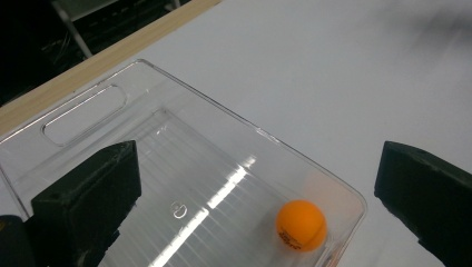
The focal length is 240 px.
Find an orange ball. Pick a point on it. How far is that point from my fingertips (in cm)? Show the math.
Where the fingertips would meet: at (256, 149), depth: about 11.4 cm
Orange ball: at (301, 220), depth: about 18.3 cm
Ahead = object depth - fingertip depth = 18.3 - 11.4 = 6.9 cm
Right of the fingertips: about 4.0 cm
Down from the fingertips: about 5.9 cm
Distance = sqrt(ahead^2 + right^2 + down^2) = sqrt(6.9^2 + 4.0^2 + 5.9^2) = 9.9 cm
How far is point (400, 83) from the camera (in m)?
0.33
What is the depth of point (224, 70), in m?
0.36
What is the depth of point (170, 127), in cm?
30.2
